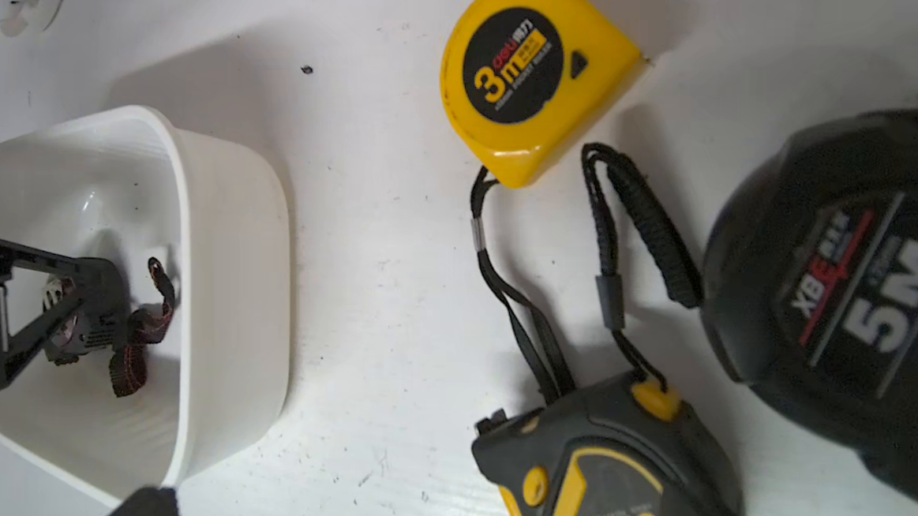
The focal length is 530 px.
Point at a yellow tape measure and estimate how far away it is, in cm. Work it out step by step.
Position in the image: (541, 62)
Edges: (465, 11), (584, 129)
Span in the image = √((584 − 465)² + (129 − 11)²) = 168 px
Physical span ≈ 5.5 cm
Distance = focal length × physical span / span in the image = 530 × 5.5 / 168 = 17.4 cm
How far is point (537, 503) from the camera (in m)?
0.15
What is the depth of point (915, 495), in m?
0.11
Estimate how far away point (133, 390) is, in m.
0.32
